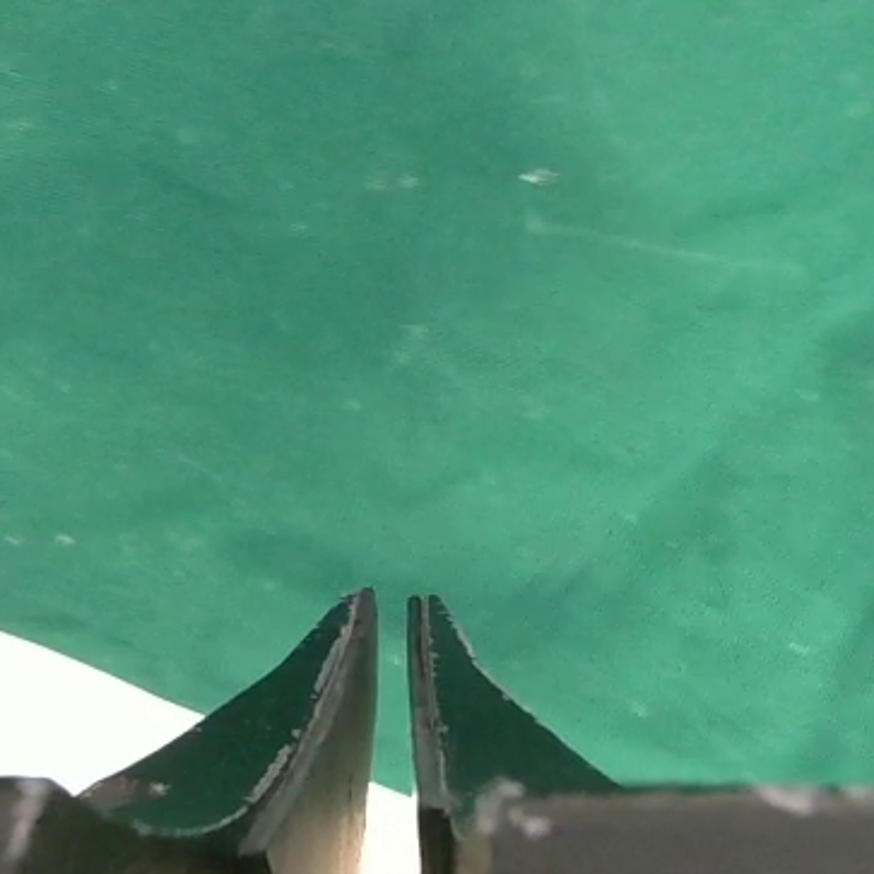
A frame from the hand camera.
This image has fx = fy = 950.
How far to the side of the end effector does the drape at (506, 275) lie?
right: 1.9 cm

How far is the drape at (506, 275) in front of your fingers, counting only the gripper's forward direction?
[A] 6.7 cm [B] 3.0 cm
[A]

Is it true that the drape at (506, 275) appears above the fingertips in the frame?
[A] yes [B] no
[A]

